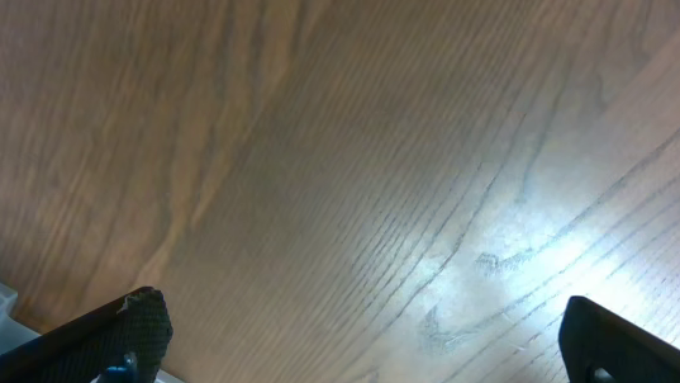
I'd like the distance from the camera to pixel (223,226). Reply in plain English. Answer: That's 30.1 cm.
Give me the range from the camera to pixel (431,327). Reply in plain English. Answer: Estimated at 31.4 cm.
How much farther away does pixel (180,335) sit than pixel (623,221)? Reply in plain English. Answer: Looks like 6.8 cm.
